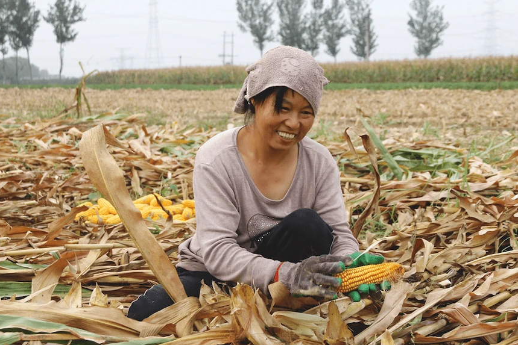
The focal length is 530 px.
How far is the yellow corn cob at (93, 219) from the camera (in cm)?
298.2
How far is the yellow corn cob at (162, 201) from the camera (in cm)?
326.6
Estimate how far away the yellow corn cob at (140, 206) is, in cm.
309.6
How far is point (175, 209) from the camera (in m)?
3.105
